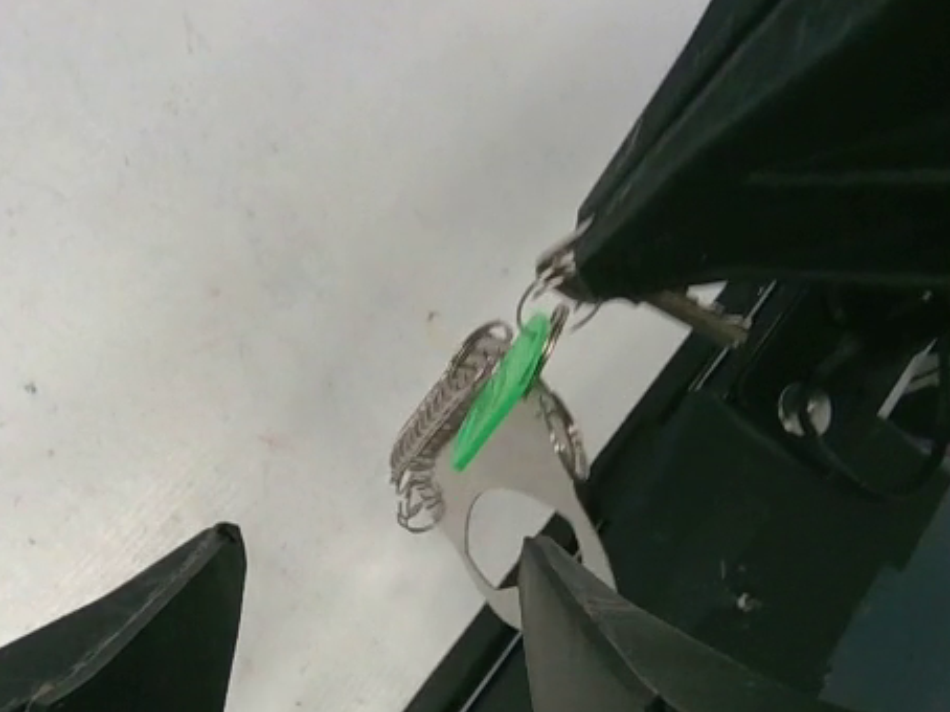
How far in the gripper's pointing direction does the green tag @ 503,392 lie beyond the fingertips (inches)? About 1.7 inches along the axis.
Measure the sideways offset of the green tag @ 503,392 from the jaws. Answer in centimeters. It's 2.6 centimeters to the right.
